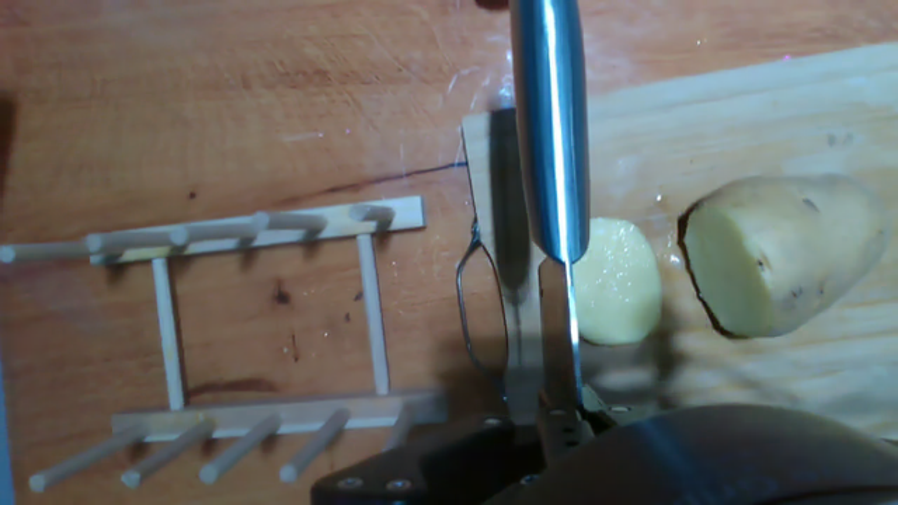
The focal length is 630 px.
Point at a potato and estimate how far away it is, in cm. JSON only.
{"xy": [787, 233], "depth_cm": 31.8}
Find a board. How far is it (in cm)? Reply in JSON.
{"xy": [796, 117], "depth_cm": 37.6}
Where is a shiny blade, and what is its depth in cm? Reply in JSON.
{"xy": [556, 272], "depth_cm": 19.2}
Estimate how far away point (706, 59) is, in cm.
39.4
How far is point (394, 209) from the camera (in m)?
0.39
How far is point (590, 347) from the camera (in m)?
0.39
